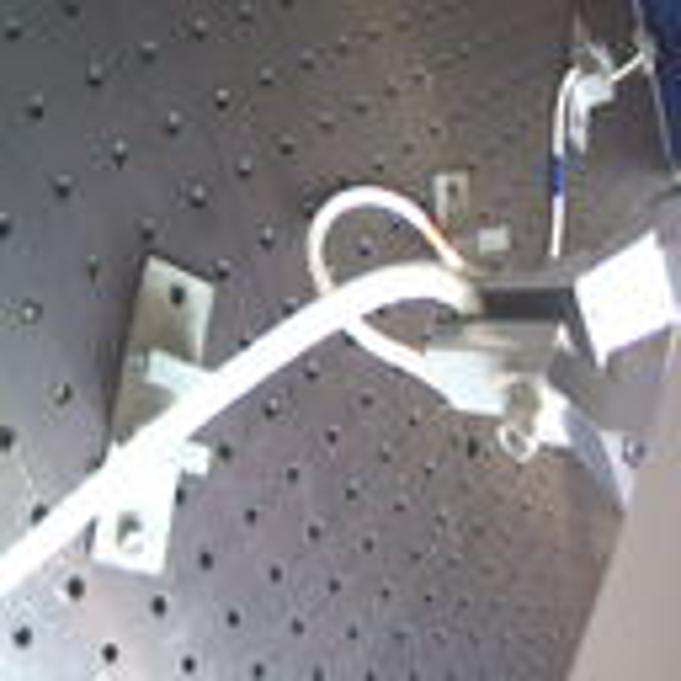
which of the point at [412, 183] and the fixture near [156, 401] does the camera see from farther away point at [412, 183]
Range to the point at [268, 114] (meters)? 0.238
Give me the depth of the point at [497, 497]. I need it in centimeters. 33.7
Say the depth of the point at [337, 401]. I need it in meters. 0.258
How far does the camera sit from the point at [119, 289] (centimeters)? 19.6
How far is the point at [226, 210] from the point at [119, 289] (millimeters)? 52
